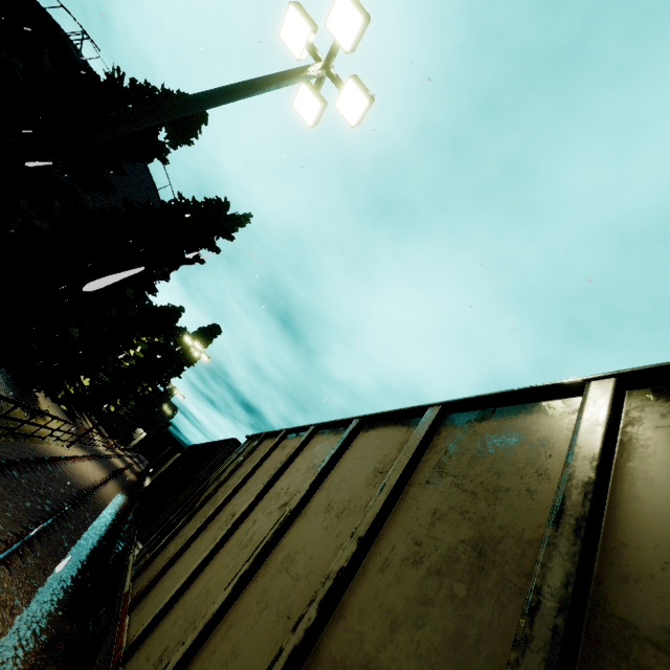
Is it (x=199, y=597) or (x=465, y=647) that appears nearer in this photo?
(x=465, y=647)

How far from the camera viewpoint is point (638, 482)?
4.12 ft

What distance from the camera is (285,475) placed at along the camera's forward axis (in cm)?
400

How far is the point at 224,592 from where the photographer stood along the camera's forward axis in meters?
2.61

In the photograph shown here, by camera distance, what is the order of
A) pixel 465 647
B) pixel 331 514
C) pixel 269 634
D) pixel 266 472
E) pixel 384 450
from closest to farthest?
1. pixel 465 647
2. pixel 269 634
3. pixel 331 514
4. pixel 384 450
5. pixel 266 472

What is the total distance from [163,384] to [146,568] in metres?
49.8

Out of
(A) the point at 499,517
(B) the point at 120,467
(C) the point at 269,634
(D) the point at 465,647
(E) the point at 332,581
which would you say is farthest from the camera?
(B) the point at 120,467

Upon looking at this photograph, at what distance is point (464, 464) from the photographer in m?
2.00

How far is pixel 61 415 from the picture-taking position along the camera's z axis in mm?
24672

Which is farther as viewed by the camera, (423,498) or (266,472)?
(266,472)

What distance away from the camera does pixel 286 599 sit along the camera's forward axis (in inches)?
84.6

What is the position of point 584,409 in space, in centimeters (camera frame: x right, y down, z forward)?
(119, 36, 159)

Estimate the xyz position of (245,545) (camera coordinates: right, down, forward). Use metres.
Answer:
(-0.86, 2.03, 3.22)

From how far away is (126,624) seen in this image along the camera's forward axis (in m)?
3.72

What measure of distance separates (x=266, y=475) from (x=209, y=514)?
100cm

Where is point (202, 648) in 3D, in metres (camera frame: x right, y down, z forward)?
(-0.93, 2.21, 2.36)

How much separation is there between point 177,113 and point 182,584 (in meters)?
6.10

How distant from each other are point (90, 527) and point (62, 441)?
39.2 feet

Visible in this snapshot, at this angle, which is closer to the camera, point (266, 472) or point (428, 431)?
point (428, 431)

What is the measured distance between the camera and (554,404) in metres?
1.87

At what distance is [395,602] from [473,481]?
711 mm

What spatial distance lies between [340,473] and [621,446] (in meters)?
2.14

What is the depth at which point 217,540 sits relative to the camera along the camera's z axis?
11.9ft
